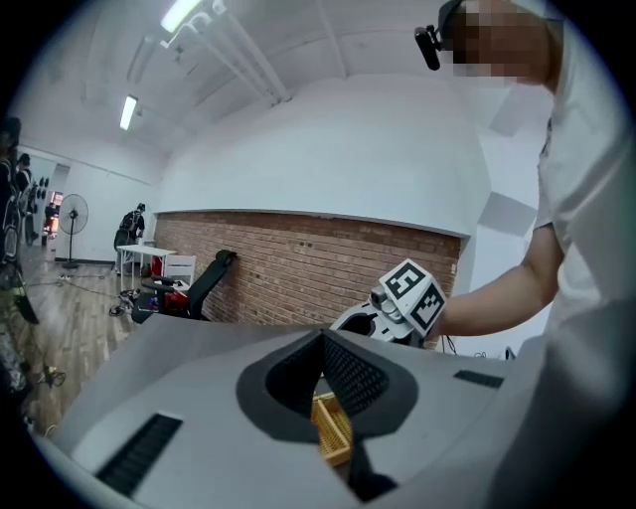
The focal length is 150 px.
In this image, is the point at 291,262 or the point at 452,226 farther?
the point at 291,262

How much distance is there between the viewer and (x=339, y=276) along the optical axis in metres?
1.083

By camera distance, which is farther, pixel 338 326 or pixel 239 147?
pixel 239 147

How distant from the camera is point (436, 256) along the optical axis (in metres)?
0.859

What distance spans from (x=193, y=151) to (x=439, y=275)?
3.811 metres

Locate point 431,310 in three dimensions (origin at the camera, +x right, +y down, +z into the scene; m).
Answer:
(0.154, 0.076, 0.169)

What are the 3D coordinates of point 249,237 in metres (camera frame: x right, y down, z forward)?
(-0.676, -0.177, 1.394)

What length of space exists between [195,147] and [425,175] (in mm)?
3430

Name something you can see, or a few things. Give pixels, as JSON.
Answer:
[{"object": "wicker box", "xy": [333, 429]}]

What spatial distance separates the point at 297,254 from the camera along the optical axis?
3.966 feet

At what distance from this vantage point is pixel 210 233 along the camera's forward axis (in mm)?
1641

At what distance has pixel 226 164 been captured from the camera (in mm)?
1445

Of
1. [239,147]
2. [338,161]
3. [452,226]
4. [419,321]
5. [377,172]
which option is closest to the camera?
[419,321]

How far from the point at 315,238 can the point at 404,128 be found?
110.4cm

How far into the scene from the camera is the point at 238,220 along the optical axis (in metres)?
1.469

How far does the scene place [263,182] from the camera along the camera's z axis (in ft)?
3.959

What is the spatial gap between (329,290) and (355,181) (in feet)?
2.627

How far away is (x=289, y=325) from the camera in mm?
732
